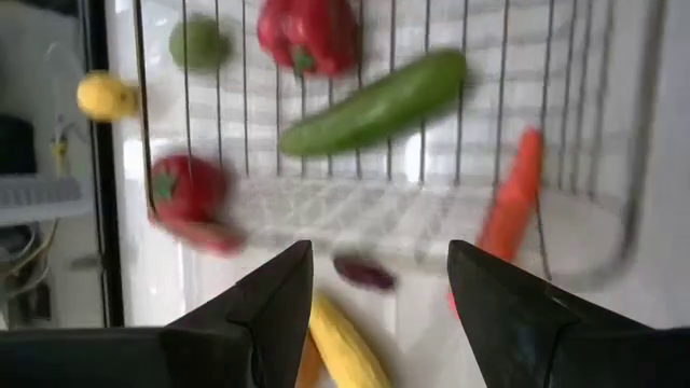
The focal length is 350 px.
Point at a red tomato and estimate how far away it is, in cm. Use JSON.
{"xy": [188, 181], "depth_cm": 33.2}
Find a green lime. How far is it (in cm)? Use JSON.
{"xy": [207, 42], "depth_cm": 33.4}
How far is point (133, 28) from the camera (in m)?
0.420
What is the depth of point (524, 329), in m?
0.067
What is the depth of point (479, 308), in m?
0.085
